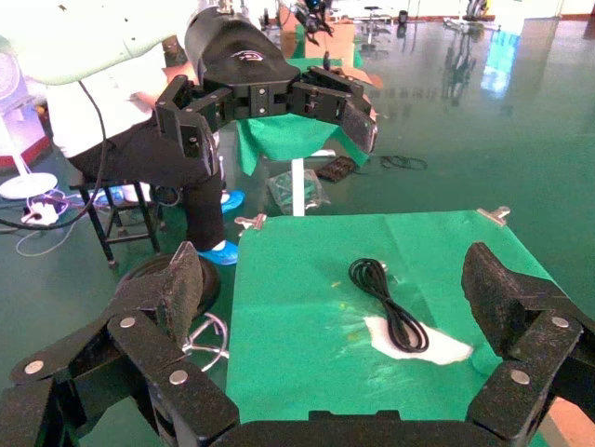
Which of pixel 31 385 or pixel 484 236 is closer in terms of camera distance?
pixel 31 385

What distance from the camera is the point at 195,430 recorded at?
0.069m

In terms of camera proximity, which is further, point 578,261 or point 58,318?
point 578,261

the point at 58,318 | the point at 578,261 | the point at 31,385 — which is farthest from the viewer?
the point at 578,261

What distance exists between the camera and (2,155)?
2677 mm

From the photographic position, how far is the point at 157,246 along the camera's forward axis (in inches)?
77.35

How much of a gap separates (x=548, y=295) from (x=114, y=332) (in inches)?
4.42

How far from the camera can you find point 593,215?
2187 millimetres

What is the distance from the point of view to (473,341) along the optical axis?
0.628 meters

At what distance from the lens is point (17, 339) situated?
1.577m

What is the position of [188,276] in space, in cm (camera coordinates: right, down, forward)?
(-3.5, 1.7, 13.1)

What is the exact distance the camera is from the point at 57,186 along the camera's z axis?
2.514m

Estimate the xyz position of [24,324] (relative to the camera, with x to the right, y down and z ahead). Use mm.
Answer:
(-1103, 408, 1637)

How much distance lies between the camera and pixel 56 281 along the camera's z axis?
6.086ft

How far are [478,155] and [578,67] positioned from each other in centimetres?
248.8

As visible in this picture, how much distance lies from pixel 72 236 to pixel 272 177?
122.8 cm

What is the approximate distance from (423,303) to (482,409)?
665mm

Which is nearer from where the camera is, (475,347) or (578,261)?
(475,347)

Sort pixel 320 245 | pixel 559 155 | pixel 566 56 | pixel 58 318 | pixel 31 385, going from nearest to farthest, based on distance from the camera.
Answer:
pixel 31 385 → pixel 320 245 → pixel 58 318 → pixel 559 155 → pixel 566 56

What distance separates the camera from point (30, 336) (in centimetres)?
158.9

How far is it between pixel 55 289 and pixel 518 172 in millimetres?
2701

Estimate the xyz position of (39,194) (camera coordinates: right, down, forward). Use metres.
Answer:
(-1.528, -0.173, 2.410)

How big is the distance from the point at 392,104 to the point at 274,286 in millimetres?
3260
